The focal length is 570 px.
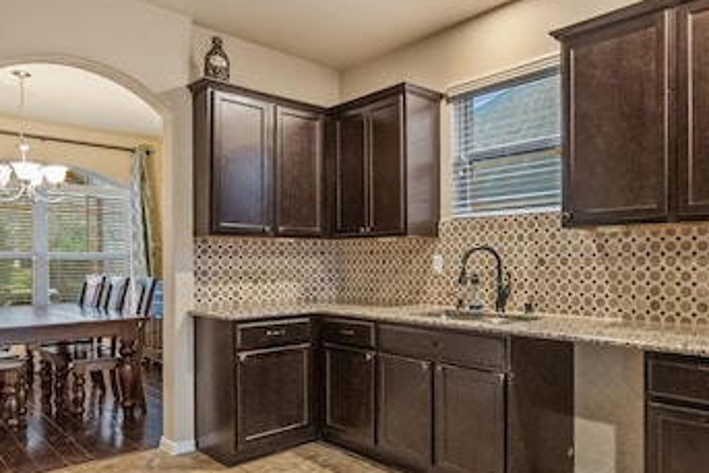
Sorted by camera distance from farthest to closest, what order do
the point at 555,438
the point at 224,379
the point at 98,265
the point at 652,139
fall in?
the point at 98,265 > the point at 224,379 > the point at 555,438 > the point at 652,139

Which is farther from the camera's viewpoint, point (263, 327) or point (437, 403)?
point (263, 327)

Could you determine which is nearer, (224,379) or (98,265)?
(224,379)

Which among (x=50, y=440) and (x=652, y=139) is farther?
(x=50, y=440)

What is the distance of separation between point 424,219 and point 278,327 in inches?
46.5

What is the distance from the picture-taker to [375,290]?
4407mm

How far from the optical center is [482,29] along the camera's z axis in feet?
12.0

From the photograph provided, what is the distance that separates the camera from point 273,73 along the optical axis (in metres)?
4.52

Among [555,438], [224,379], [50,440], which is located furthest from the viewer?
[50,440]

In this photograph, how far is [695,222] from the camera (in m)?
2.21

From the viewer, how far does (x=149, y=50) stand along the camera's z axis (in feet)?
12.8

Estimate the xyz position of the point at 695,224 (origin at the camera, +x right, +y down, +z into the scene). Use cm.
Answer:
(149, -5, 227)

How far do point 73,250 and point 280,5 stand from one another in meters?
5.04

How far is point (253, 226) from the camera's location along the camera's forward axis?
3.94m

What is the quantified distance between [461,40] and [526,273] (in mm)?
1646

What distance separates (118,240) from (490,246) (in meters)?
5.77

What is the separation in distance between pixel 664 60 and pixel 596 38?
0.37 m

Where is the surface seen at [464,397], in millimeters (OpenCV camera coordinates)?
(571, 826, 2805)

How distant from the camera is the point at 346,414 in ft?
11.8

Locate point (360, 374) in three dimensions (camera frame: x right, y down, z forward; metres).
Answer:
(0.06, 0.86, 3.49)

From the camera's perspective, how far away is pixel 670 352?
76.4 inches

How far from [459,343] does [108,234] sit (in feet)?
20.1

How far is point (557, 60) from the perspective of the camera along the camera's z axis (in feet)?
10.3
